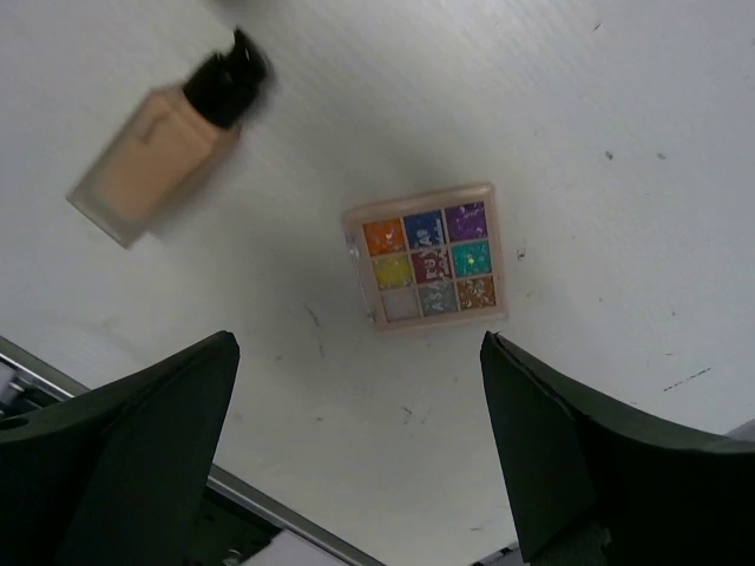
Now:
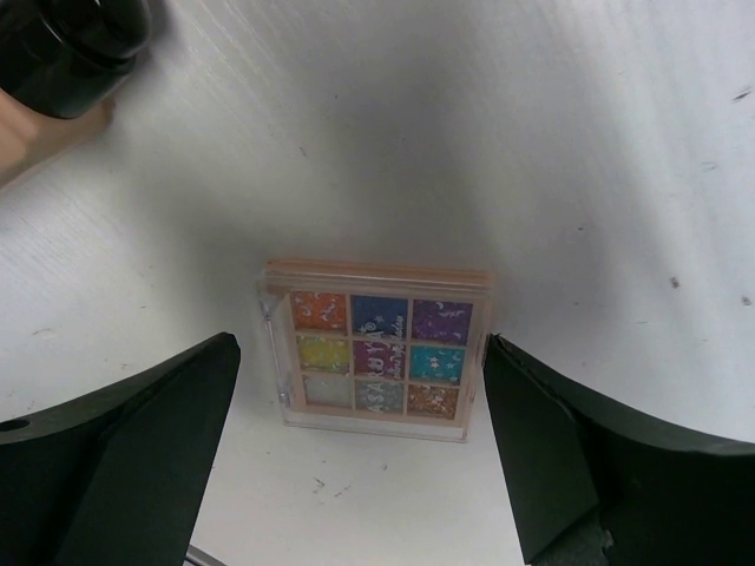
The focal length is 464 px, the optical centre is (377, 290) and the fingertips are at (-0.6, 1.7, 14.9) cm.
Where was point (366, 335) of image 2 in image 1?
[419, 248]
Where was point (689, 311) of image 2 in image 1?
[628, 175]
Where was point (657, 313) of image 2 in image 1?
[608, 182]
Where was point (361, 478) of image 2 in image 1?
[439, 396]
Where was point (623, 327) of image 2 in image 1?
[589, 199]
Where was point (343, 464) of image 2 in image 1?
[423, 382]
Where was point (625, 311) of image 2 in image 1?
[586, 186]
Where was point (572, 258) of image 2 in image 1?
[538, 155]
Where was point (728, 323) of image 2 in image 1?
[656, 176]
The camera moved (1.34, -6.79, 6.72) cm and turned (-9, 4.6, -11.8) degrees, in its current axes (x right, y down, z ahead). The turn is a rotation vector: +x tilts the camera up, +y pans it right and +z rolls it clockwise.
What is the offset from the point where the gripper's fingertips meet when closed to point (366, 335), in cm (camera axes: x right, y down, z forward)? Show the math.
In image 1: (419, 248)
Lens distortion: small
Corrected for the turn = (419, 248) rotated by (9, -4.6, 11.8) degrees = (398, 180)
Parallax in y = 180 - 335 = -155 px
Pixels from centre = 180 - 290 = -110 px
Depth = (focal length · move down - pixels from centre · move ahead) / parallax = (464 · (-6.79) - (-110) · 6.72) / (-155) = (-3150.56 - (-739.2)) / (-155) = -2411.36 / (-155) = 15.6 cm
Right of the camera = (x - centre x) · depth / focal length = (366 - 377) · 15.6 / 464 = -0.4 cm
Down from the camera = (y - centre y) · depth / focal length = (335 - 290) · 15.6 / 464 = 1.5 cm
From the fingertips = (right, down, depth) - fingertips = (-0.4, 1.5, 15.6) - (-0.6, 1.7, 14.9) = (0.2, -0.2, 0.7) cm
Between the fingers? yes
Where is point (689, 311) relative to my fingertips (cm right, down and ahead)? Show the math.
In image 1: (628, 175)
Lens distortion: small
Corrected for the turn = (628, 175) rotated by (9, -4.6, 11.8) degrees = (617, 152)
Parallax in y = 152 - 311 = -159 px
Pixels from centre = 152 - 290 = -138 px
Depth = (focal length · move down - pixels from centre · move ahead) / parallax = (464 · (-6.79) - (-138) · 6.72) / (-159) = (-3150.56 - (-927.36)) / (-159) = -2223.2 / (-159) = 14.0 cm
Right of the camera = (x - centre x) · depth / focal length = (689 - 377) · 14.0 / 464 = 9.4 cm
Down from the camera = (y - centre y) · depth / focal length = (311 - 290) · 14.0 / 464 = 0.6 cm
From the fingertips = (right, down, depth) - fingertips = (9.4, 0.6, 14.0) - (-0.6, 1.7, 14.9) = (10.0, -1.1, -0.9) cm
Between the fingers? no
